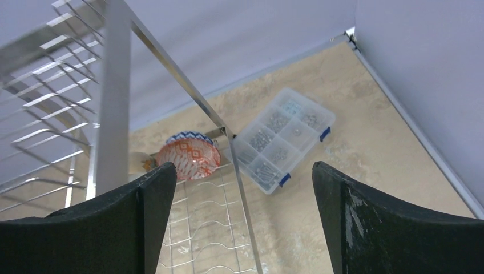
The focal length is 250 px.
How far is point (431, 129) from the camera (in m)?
0.452
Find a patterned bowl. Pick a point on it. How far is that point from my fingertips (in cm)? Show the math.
Where the fingertips would meet: pixel (243, 166), depth: about 15.0 cm
Patterned bowl: pixel (194, 155), depth: about 51.6 cm
Forward = object depth - fingertip depth = 51.6 - 15.0 = 36.6 cm
Right of the fingertips: about -10.7 cm
Down from the fingertips: about 1.5 cm
Straight-line distance = sqrt(forward^2 + right^2 + down^2) = sqrt(36.6^2 + (-10.7)^2 + 1.5^2) = 38.2 cm
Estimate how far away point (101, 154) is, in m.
0.155
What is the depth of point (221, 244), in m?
0.472
